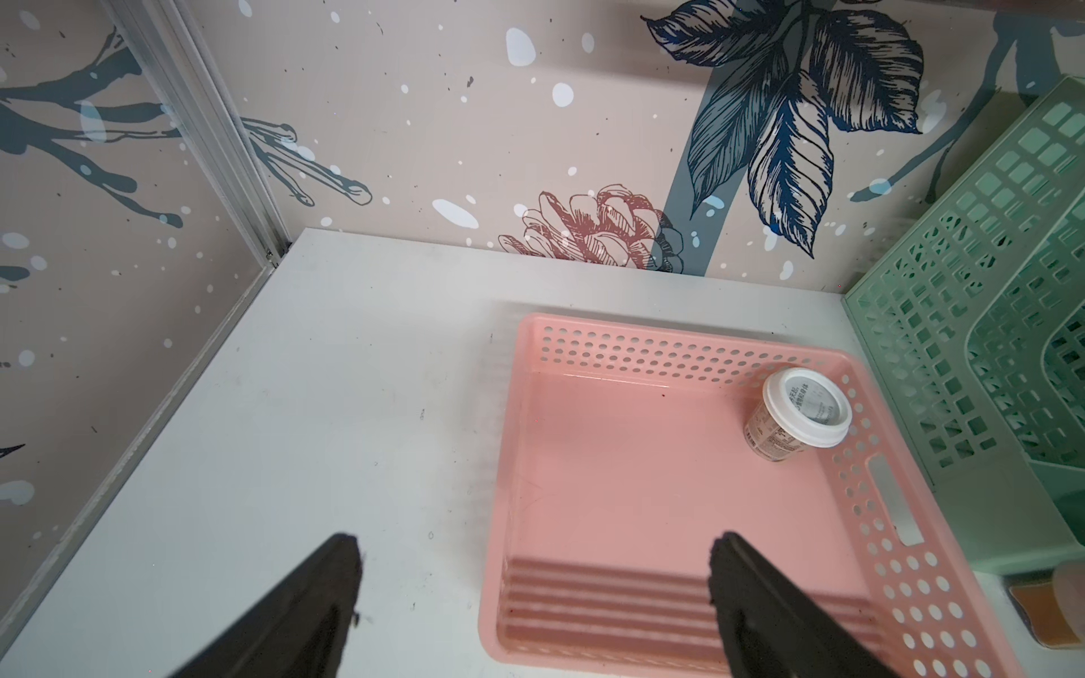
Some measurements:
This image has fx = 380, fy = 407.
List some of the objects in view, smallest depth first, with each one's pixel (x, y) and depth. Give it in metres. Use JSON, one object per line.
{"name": "paper cup with white lid", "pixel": [799, 409], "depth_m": 0.350}
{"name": "pink plastic basket", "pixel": [624, 456], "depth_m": 0.383}

